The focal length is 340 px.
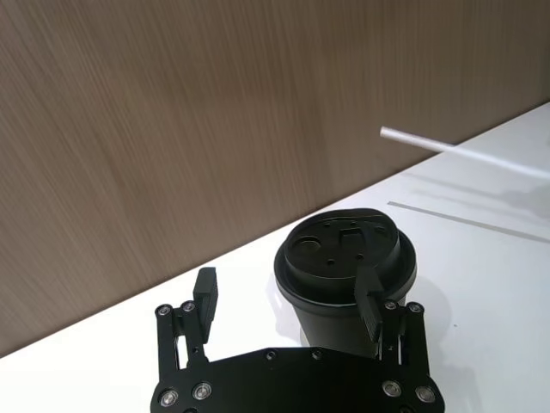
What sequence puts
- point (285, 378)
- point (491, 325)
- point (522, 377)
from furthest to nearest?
point (491, 325)
point (522, 377)
point (285, 378)

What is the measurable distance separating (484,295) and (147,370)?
0.974ft

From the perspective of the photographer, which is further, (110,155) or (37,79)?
(110,155)

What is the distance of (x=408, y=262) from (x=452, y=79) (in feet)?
1.28

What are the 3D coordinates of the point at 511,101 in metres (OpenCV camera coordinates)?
(0.396, -0.177, 0.558)

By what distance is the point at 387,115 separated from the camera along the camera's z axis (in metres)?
0.45

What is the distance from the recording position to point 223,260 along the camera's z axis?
0.40m

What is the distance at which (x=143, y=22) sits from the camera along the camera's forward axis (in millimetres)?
286

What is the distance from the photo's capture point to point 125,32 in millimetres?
283

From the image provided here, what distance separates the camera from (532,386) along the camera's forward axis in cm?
21.7

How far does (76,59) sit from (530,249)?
440 millimetres

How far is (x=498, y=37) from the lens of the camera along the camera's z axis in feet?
1.58

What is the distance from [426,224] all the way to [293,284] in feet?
0.79

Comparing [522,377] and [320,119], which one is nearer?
[522,377]

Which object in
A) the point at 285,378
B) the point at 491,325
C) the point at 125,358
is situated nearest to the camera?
the point at 285,378

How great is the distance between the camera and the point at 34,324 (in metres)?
0.34

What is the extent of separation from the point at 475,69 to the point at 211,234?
0.44 metres

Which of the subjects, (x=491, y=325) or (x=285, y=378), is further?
(x=491, y=325)

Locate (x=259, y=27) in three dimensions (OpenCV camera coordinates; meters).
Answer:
(-0.015, -0.177, 0.331)

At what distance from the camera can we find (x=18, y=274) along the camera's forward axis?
319 millimetres

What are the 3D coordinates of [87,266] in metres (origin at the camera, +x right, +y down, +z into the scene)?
(-0.193, 0.060, 0.346)

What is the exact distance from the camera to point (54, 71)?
0.27 meters

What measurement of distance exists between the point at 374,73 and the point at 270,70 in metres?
0.14
